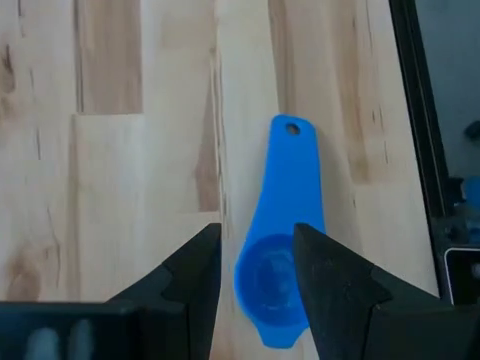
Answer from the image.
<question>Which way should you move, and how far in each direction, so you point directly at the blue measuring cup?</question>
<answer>9 mm to the right, then 64 mm down.</answer>
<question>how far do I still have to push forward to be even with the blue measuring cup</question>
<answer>55 mm.</answer>
